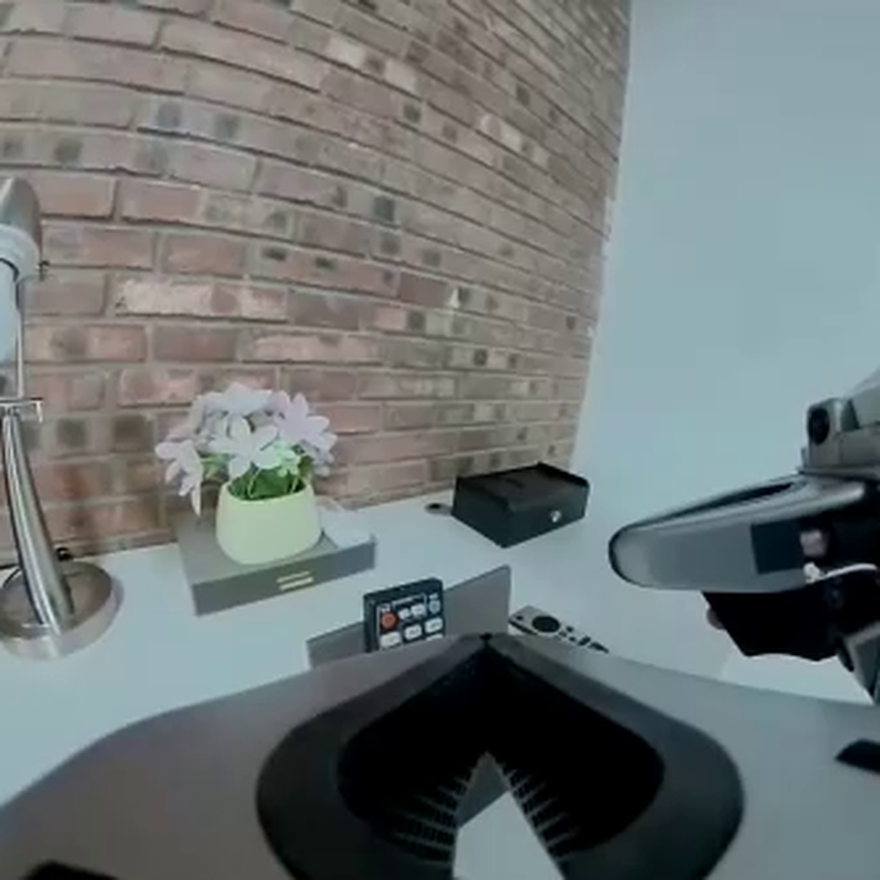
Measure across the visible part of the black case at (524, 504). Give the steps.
True size ≈ 26.0 cm
Opposite edges: (457, 517), (587, 493)
Apparent size = √((587 - 457)² + (517 - 493)²) = 132 px
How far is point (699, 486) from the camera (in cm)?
94.3
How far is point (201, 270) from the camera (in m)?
0.433
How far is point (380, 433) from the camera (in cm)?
70.8
